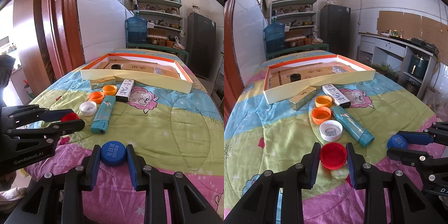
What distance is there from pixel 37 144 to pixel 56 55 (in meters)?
0.45

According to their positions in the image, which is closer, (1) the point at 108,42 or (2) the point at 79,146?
(2) the point at 79,146

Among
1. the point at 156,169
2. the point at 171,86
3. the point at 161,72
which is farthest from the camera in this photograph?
the point at 161,72

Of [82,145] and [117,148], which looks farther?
[82,145]

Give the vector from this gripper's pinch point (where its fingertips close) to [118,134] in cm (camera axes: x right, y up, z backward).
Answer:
(0.6, 1.5, -1.9)

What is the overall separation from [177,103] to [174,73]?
0.18 m

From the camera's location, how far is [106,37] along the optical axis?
616 millimetres

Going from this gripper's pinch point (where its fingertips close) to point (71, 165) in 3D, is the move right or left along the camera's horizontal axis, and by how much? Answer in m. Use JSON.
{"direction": "left", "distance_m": 0.055}

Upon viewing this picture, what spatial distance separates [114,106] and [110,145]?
92 mm

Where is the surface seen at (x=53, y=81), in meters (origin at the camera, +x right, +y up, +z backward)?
(-0.331, 0.180, -0.525)

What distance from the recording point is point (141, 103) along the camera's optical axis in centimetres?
19.4

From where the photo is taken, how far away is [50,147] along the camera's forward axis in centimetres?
8.5

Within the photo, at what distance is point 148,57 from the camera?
384 mm

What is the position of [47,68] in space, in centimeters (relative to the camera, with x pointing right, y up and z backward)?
(-35.1, 24.5, -47.1)

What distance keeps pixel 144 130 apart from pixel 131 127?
2.0cm

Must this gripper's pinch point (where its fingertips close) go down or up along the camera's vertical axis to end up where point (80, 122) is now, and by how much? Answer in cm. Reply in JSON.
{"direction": "up", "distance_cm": 3.2}

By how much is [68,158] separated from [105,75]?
21.4cm

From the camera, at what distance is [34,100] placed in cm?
24.8

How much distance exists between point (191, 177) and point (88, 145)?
0.14 metres

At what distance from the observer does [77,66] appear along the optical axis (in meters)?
0.44

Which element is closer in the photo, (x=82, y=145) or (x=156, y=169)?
(x=156, y=169)

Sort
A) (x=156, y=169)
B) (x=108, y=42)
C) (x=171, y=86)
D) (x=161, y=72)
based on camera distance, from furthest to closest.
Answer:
(x=108, y=42)
(x=161, y=72)
(x=171, y=86)
(x=156, y=169)

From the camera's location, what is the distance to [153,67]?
0.33 meters

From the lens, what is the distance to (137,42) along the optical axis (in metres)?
1.11

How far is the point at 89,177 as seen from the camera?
0.06 m

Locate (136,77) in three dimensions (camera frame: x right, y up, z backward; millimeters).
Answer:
(59, 84, -240)

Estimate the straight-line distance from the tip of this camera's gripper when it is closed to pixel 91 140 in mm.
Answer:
37
